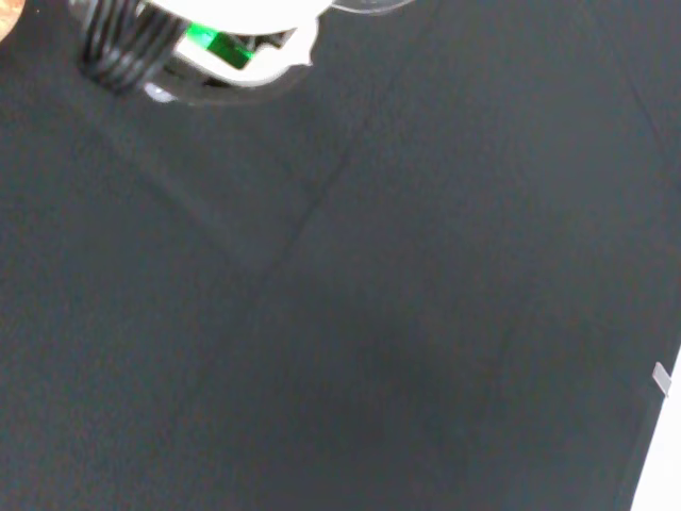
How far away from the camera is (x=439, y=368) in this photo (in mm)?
473

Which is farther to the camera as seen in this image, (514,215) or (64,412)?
(514,215)

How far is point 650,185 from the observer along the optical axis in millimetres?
686

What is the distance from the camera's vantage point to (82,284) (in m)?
0.306

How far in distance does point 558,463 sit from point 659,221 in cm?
29.3

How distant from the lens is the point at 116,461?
317 mm

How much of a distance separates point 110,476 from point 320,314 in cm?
14.7

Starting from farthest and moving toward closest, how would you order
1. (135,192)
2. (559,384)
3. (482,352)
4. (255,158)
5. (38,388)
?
(559,384)
(482,352)
(255,158)
(135,192)
(38,388)

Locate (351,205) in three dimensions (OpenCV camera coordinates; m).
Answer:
(0.005, -0.032, 0.415)

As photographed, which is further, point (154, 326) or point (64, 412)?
point (154, 326)

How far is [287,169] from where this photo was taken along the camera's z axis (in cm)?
38.1

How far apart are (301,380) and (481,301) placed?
0.584 ft

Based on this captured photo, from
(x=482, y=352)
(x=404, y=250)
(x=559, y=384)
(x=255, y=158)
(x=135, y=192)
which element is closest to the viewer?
(x=135, y=192)

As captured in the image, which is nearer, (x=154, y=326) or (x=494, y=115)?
(x=154, y=326)

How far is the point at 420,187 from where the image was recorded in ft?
1.499

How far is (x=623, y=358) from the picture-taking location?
0.652 metres

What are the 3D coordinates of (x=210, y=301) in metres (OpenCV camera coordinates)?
(-0.072, 0.024, 0.350)

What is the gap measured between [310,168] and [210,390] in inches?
5.58

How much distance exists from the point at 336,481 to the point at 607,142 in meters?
0.419

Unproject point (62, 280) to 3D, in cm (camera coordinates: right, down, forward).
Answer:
(-12.9, 1.1, 30.0)

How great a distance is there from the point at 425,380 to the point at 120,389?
0.221 meters

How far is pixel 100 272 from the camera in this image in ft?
1.020

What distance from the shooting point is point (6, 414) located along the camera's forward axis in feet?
0.937
